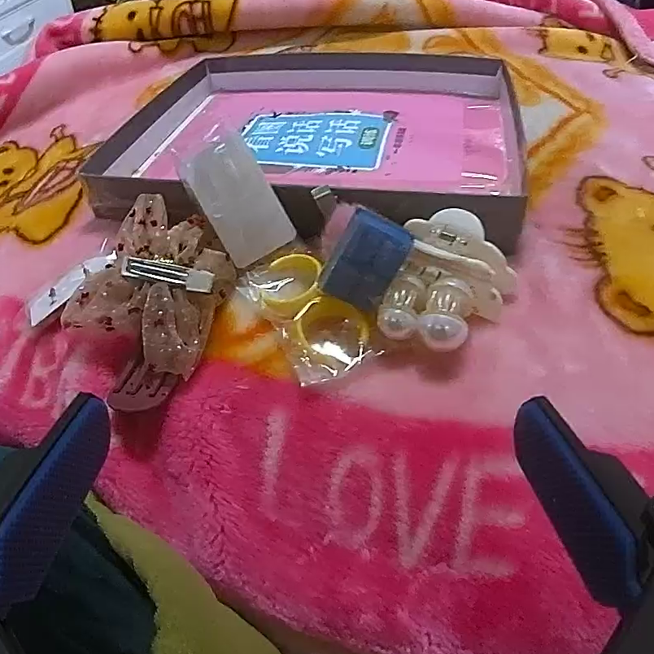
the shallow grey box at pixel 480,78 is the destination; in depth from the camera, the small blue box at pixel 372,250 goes farther
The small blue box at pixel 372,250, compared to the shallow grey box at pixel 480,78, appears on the left side in the image.
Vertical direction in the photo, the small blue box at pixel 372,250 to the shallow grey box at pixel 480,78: up.
